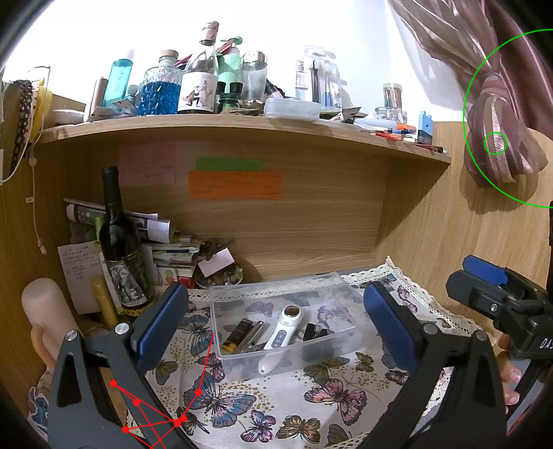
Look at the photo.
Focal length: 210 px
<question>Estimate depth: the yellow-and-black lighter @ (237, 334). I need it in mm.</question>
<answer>322</answer>
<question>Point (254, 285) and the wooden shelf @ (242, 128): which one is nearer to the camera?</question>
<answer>wooden shelf @ (242, 128)</answer>
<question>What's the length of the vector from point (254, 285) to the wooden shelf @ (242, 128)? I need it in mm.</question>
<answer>263</answer>
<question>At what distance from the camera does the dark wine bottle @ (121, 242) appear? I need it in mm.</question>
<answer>252</answer>
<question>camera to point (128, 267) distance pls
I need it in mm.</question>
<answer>258</answer>
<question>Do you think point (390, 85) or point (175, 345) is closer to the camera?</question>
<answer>point (175, 345)</answer>
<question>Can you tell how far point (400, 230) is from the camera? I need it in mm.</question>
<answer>507</answer>
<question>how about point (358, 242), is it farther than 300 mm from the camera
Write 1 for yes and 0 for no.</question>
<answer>1</answer>
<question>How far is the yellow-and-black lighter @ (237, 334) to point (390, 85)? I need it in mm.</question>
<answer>657</answer>
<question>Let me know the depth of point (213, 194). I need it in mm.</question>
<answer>449</answer>
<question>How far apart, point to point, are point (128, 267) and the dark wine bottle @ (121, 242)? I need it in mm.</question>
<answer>39</answer>
